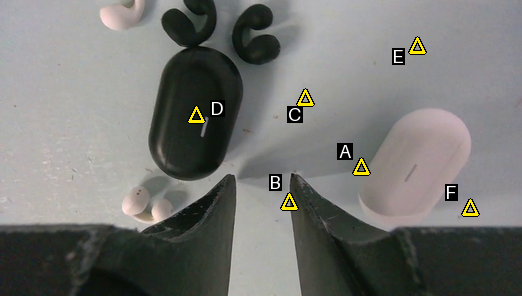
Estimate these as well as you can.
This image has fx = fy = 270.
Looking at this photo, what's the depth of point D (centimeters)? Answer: ~12.2 cm
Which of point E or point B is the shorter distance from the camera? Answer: Point E
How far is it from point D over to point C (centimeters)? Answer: ~5.8 cm
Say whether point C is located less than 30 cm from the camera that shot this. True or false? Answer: True
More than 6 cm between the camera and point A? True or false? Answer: True
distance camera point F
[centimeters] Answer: ~15.9 cm
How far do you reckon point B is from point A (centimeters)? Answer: ~4.7 cm
